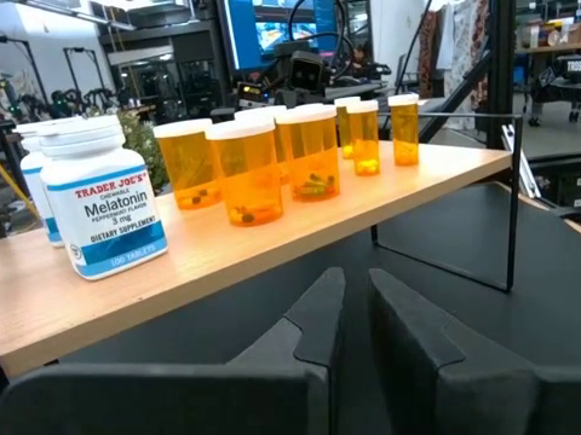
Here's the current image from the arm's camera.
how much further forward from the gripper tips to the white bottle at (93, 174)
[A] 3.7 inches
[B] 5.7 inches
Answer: A
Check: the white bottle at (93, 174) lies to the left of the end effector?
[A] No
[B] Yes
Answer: B
